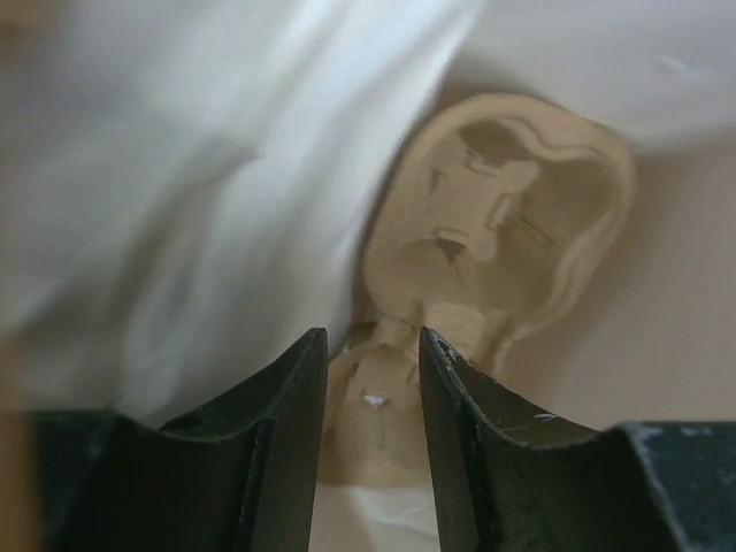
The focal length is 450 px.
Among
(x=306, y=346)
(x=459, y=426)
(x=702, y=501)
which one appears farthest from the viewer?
(x=306, y=346)

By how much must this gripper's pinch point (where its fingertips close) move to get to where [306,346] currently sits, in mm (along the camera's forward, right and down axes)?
(-27, -18, -1)

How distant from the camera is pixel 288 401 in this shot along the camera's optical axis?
8.5 cm

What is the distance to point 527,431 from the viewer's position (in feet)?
0.221

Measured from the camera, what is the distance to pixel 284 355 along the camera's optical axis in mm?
115

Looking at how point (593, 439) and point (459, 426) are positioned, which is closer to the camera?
point (593, 439)

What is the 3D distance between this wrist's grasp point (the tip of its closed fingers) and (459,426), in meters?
0.074

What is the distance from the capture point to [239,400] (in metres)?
0.086

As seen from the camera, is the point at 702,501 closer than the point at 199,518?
Yes

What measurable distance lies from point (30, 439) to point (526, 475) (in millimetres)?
46

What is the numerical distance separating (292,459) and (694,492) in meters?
0.071

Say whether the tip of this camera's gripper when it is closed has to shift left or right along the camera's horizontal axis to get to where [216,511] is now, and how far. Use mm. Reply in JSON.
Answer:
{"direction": "left", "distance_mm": 19}

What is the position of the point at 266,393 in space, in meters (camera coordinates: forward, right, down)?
(0.090, -0.022, 0.022)

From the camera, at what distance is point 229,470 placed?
0.052 m

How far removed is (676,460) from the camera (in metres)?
0.032

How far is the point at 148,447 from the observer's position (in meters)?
0.040

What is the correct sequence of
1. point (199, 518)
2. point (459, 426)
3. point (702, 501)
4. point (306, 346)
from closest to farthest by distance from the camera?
point (702, 501)
point (199, 518)
point (459, 426)
point (306, 346)

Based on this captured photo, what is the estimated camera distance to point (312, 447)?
11.2 cm

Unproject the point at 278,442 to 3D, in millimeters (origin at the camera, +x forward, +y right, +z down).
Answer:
(75, -16, 27)

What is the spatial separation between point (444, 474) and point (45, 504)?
0.257 ft

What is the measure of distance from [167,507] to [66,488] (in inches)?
0.61

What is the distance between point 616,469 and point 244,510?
0.048 meters

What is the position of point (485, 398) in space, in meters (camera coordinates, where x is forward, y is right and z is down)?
(0.087, 0.021, 0.022)

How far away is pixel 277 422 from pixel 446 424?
0.113ft

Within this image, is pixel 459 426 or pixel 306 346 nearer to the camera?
pixel 459 426

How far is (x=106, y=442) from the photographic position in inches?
1.34
